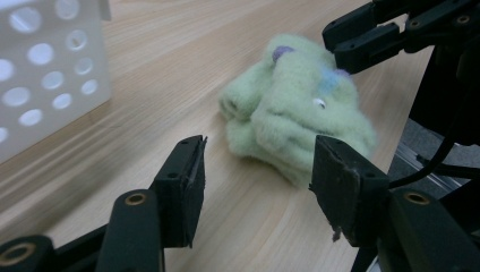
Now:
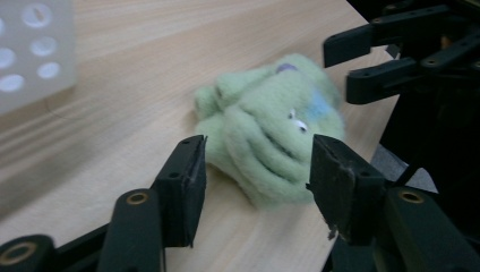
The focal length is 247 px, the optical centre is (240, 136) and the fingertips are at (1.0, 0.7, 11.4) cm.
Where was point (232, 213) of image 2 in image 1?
[265, 196]
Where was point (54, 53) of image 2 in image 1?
[92, 72]
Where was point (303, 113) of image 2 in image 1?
[318, 91]
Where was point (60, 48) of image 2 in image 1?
[95, 67]
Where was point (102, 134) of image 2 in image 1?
[138, 137]
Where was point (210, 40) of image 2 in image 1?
[222, 42]
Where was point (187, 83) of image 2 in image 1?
[207, 83]
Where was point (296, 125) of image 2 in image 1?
[315, 103]
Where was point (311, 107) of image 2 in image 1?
[323, 82]
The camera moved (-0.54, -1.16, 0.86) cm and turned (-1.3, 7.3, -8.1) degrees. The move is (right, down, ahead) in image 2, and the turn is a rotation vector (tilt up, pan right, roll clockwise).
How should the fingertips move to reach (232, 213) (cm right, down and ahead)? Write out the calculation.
Match in image 1: (265, 196)
Lens distortion: small
Corrected for the turn = (265, 196) rotated by (1.3, -7.3, 8.1) degrees = (225, 191)
Parallax in y = 191 - 213 = -22 px
Pixels from centre = 191 - 136 = 55 px
Depth = (focal length · move down - pixels from centre · move ahead) / parallax = (247 · (-1.16) - 55 · 0.86) / (-22) = (-286.52 - 47.3) / (-22) = -333.82 / (-22) = 15.2 cm
Right of the camera = (x - centre x) · depth / focal length = (232 - 240) · 15.2 / 247 = -0.5 cm
Down from the camera = (y - centre y) · depth / focal length = (213 - 136) · 15.2 / 247 = 4.7 cm
Offset = (right, down, depth) - fingertips = (-0.5, 4.7, 15.2) - (1.0, 0.7, 11.4) = (-1.5, 4.0, 3.8) cm
Is that point where the fingertips would close? no
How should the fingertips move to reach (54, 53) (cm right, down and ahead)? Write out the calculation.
Match in image 1: (92, 72)
Lens distortion: small
Corrected for the turn = (92, 72) rotated by (1.3, -7.3, 8.1) degrees = (57, 35)
Parallax in y = 35 - 53 = -18 px
Pixels from centre = 35 - 136 = -101 px
Depth = (focal length · move down - pixels from centre · move ahead) / parallax = (247 · (-1.16) - (-101) · 0.86) / (-18) = (-286.52 - (-86.86)) / (-18) = -199.66 / (-18) = 11.1 cm
Right of the camera = (x - centre x) · depth / focal length = (54 - 240) · 11.1 / 247 = -8.4 cm
Down from the camera = (y - centre y) · depth / focal length = (53 - 136) · 11.1 / 247 = -3.7 cm
Offset = (right, down, depth) - fingertips = (-8.4, -3.7, 11.1) - (1.0, 0.7, 11.4) = (-9.4, -4.4, -0.3) cm
Is that point where the fingertips would close? no
